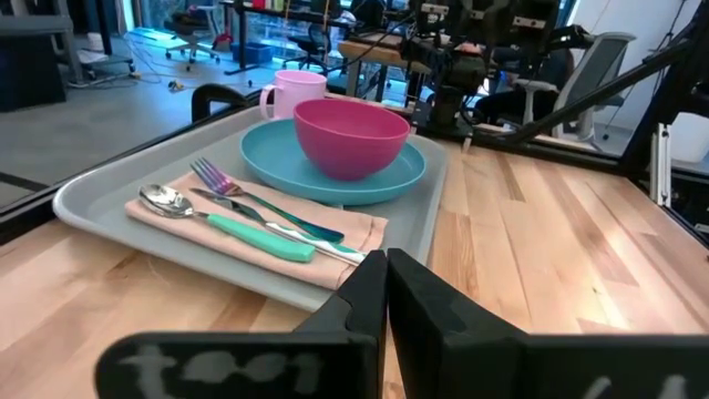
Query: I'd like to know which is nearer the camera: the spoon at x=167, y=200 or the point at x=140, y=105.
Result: the spoon at x=167, y=200
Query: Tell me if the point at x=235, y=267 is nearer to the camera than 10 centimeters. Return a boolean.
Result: false
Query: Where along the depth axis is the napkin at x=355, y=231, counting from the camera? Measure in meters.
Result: 0.383 meters
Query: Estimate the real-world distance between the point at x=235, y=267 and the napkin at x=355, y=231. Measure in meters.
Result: 0.129 meters
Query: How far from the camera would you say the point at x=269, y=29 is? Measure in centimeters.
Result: 441.3 centimeters
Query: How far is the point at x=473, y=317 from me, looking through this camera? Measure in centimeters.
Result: 6.5 centimeters
